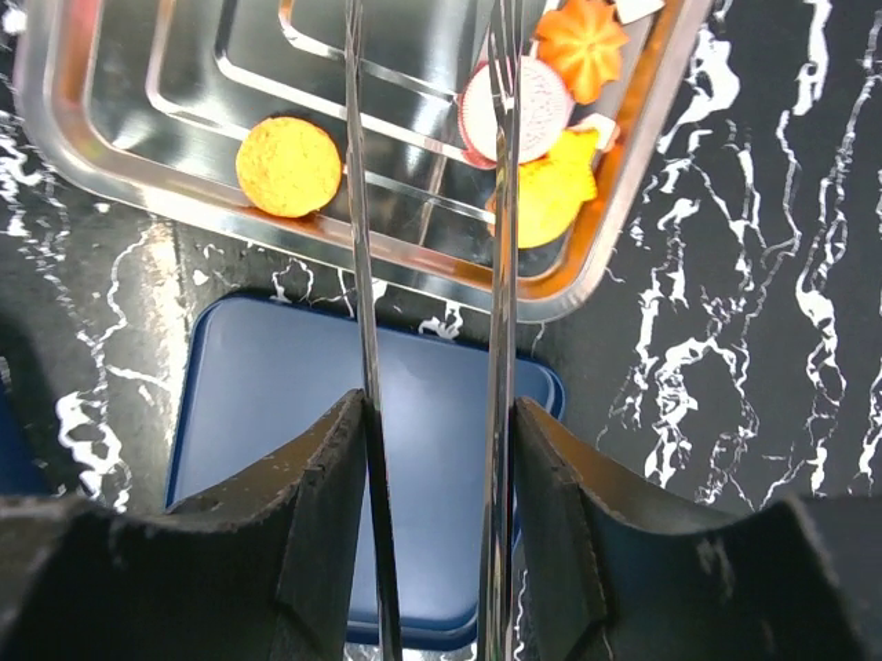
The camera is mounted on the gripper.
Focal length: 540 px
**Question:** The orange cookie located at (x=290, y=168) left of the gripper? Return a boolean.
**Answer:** true

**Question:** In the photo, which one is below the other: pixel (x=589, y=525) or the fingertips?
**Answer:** pixel (x=589, y=525)

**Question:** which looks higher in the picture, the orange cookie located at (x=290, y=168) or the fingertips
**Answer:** the orange cookie located at (x=290, y=168)

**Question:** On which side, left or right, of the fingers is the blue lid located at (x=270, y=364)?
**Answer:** left

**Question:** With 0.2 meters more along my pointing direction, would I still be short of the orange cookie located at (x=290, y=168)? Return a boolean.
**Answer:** false

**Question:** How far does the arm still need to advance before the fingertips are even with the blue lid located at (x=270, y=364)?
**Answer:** 0.08 meters

